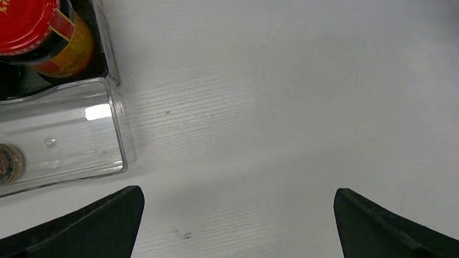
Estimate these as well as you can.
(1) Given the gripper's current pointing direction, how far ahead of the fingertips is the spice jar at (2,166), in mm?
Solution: Approximately 87 mm.
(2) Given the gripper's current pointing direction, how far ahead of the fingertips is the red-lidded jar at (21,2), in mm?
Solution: Approximately 103 mm.
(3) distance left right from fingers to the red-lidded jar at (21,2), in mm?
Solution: 127 mm left.
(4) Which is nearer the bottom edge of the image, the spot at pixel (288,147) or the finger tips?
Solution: The finger tips.
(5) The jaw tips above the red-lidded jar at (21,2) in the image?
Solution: No.
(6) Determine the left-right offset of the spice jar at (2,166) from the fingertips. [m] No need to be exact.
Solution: 0.21 m left.
